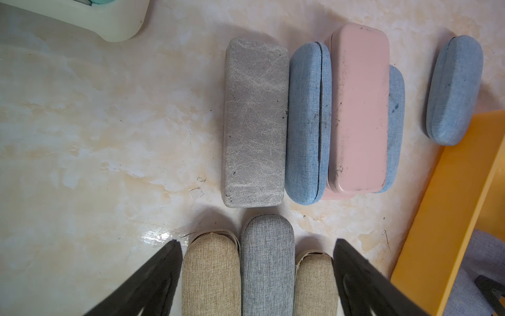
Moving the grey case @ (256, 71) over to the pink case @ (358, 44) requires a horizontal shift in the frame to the right.
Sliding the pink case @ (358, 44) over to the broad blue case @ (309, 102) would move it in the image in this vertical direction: down.
